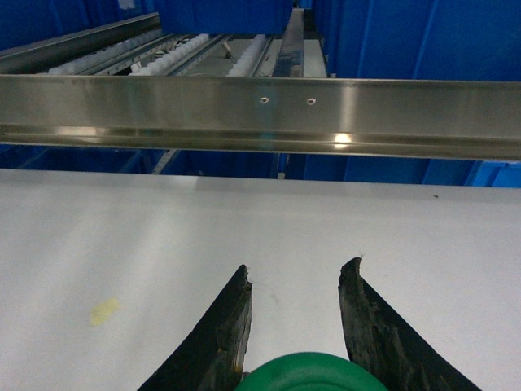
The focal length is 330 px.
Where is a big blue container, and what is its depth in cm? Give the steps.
Location: (183, 16)
Endpoints: (159, 17), (288, 17)
Apparent span = 288 - 159 = 129 px
True span: about 32.9 cm
Distance = focal length * true span / apparent span = 330 * 32.9 / 129 = 84.2 cm
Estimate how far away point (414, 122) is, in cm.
39.2
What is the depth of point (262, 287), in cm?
38.5
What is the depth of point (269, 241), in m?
0.434
